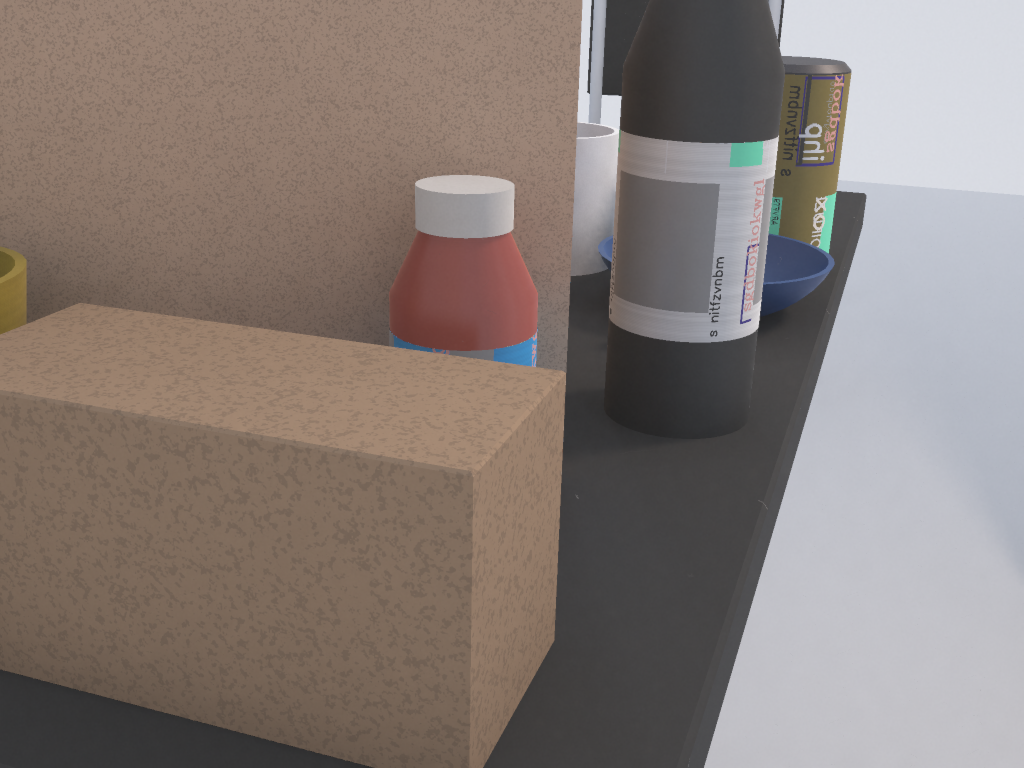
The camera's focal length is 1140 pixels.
The distance from the camera to the point at <864, 413> is 235.0 cm.
The distance from the camera to the point at <387, 202> is 37.1 cm.
The distance from the camera to the point at <971, 677> is 149.2 cm.
The distance from the camera to the point at <369, 83> is 35.7 cm.
The distance from the camera to the point at <515, 101> is 36.5 cm.
The distance from the camera to the point at <22, 397> is 26.1 cm.
The z-distance from the camera to the point at <321, 574> is 24.9 cm.
